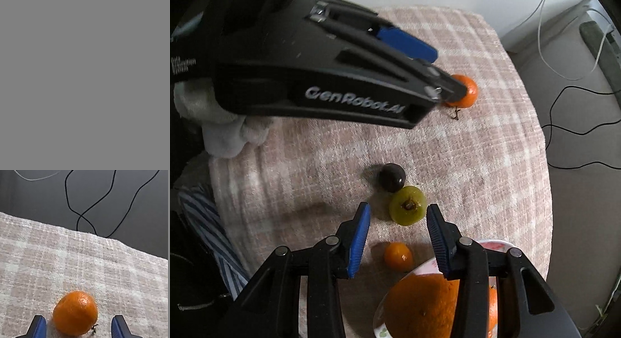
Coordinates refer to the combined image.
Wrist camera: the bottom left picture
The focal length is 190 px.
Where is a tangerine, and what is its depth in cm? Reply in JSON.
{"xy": [75, 313], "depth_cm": 14.1}
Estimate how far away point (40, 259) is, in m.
0.206
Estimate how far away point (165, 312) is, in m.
0.219
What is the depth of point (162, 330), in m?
0.197
